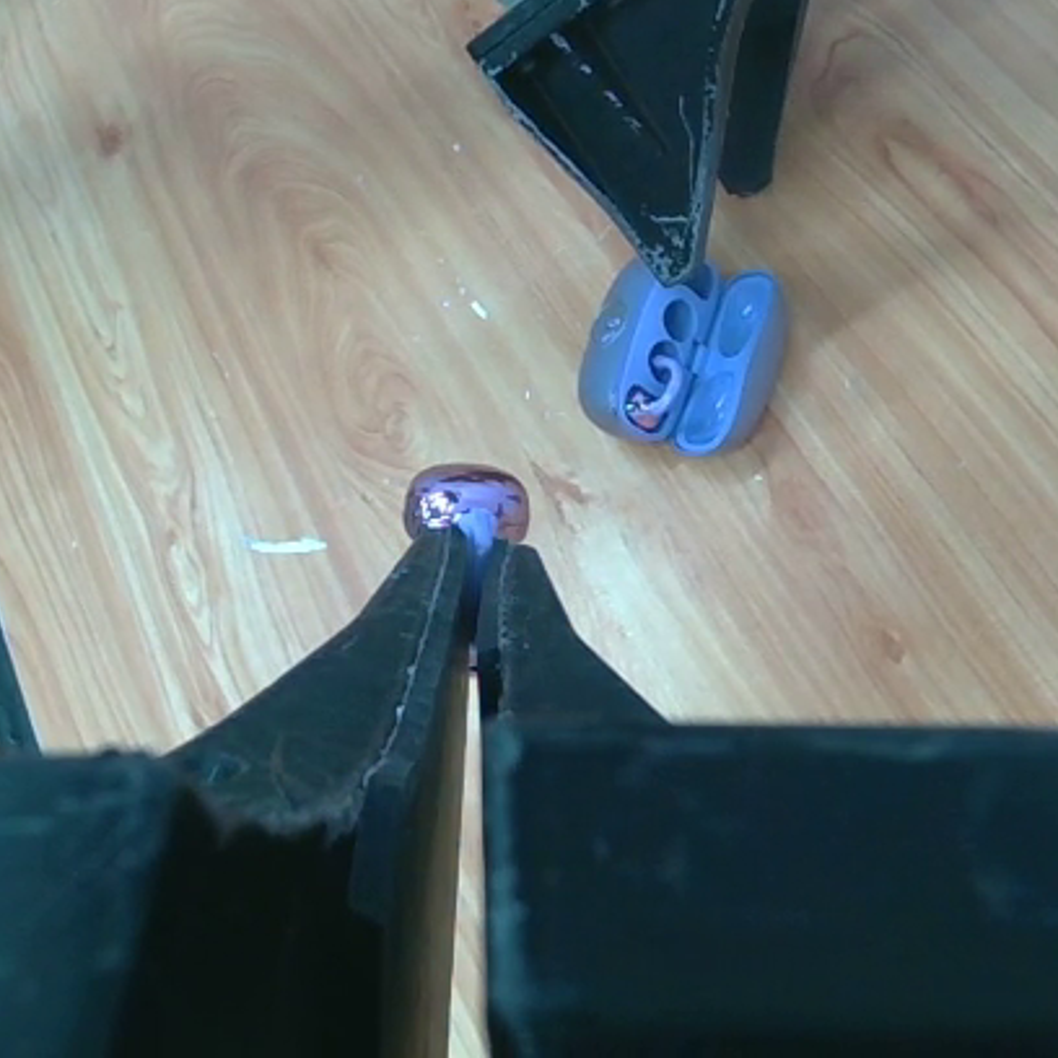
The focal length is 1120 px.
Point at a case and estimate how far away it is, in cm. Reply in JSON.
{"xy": [683, 356], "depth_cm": 34.2}
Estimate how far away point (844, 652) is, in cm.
32.1
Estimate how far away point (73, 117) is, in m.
0.487
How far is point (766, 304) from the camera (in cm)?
34.1
